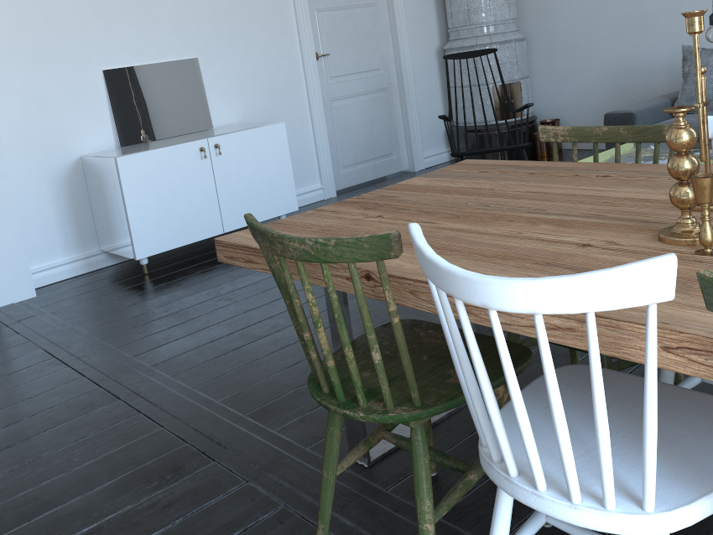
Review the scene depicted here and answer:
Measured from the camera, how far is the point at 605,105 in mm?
6117

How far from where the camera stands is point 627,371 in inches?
97.3

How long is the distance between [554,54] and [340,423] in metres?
5.38

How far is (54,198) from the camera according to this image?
448 cm

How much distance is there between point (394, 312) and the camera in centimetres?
138

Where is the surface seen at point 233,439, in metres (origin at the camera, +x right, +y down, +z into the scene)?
(-0.39, 0.53, 2.38)

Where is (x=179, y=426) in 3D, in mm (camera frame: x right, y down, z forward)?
(-591, 524, 2525)

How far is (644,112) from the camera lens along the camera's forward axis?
4.82m

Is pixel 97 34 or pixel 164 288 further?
pixel 97 34

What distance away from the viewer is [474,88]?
20.5ft

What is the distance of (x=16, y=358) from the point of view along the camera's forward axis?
337 cm

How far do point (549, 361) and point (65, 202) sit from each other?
4.10m

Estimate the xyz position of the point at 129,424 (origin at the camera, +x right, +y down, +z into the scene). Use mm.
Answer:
(-778, 534, 2594)

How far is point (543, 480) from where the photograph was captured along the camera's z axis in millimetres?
1183

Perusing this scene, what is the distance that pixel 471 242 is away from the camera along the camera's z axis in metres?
1.56

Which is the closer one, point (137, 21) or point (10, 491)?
point (10, 491)

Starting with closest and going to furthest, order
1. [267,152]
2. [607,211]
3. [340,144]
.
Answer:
1. [607,211]
2. [267,152]
3. [340,144]

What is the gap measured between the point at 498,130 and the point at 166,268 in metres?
2.43

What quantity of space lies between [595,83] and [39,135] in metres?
4.37

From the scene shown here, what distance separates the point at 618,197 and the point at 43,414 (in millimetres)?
2154

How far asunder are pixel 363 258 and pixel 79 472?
147 centimetres

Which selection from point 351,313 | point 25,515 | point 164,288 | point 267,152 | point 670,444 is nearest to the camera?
point 670,444

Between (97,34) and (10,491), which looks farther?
(97,34)
